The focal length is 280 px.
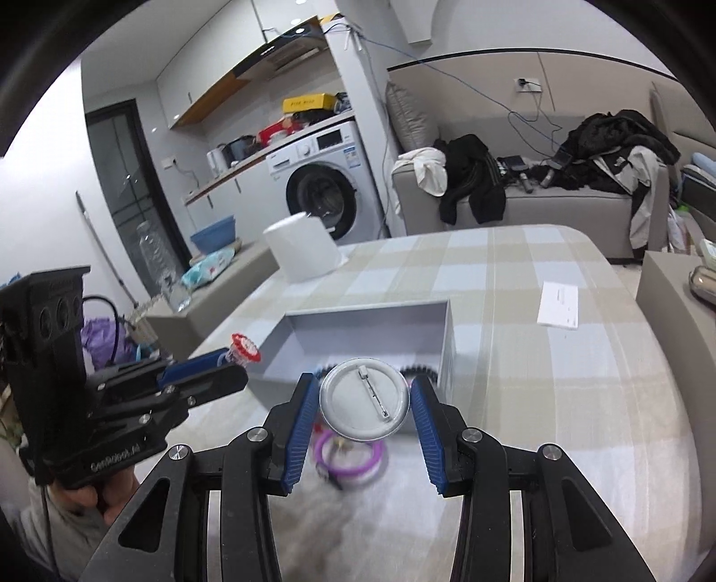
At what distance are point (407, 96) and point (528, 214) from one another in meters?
0.846

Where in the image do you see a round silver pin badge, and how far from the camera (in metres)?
(365,401), 0.120 metres

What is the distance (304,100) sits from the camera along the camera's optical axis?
1222mm

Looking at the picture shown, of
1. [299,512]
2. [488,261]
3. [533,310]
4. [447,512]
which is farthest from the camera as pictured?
[488,261]

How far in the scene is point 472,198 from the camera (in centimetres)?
101.7

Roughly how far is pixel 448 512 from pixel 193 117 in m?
2.953

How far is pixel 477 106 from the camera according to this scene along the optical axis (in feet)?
4.079

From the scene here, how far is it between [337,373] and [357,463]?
11.6cm

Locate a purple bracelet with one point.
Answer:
[351, 457]

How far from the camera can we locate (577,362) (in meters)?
0.199

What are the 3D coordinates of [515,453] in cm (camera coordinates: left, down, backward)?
(-4.5, 4.3, -6.6)

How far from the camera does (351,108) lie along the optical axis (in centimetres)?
116.2

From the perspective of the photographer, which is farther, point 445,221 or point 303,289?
point 445,221

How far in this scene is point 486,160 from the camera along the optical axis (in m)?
1.088

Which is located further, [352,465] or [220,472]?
[352,465]

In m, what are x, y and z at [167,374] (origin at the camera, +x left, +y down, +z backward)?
(0.130, 0.042, -0.142)

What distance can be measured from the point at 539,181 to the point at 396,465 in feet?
4.103

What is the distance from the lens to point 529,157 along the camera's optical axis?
1196mm

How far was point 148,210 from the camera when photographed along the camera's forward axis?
1667mm
